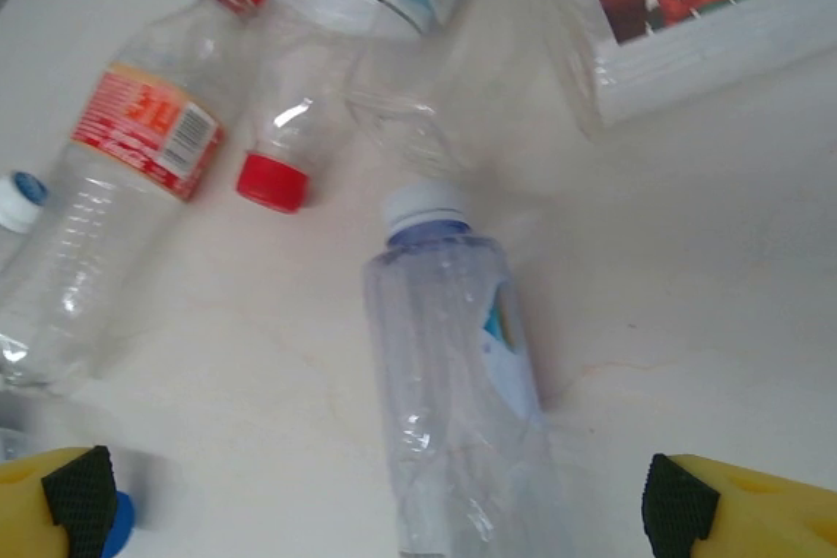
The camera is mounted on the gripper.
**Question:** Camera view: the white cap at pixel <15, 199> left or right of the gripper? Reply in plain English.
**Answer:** To bring the tool in line with the white cap at pixel <15, 199>, nudge it left.

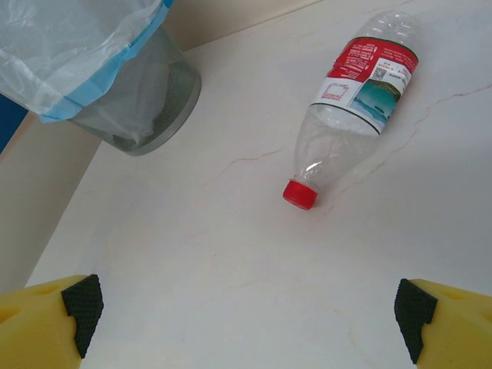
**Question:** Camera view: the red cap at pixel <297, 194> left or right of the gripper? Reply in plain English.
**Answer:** To bring the tool in line with the red cap at pixel <297, 194>, nudge it right.

